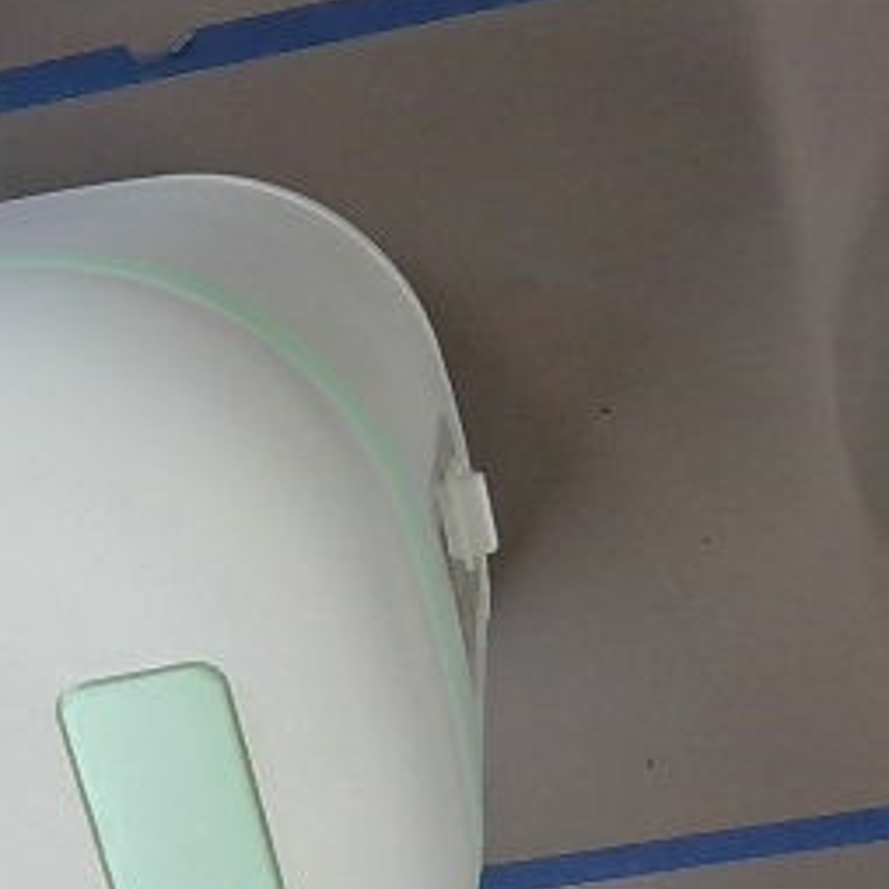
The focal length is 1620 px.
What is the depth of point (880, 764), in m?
0.438
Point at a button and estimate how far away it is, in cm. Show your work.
Pixel: (155, 740)
Opposite edges: (93, 827), (252, 785)
Apparent size = √((252 - 93)² + (827 - 785)²) = 164 px
Actual size ≈ 2.5 cm
Distance from the camera = focal length × actual size / apparent size = 1620 × 2.5 / 164 = 24.7 cm
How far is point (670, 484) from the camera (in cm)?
41.8
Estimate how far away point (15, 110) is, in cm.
40.1
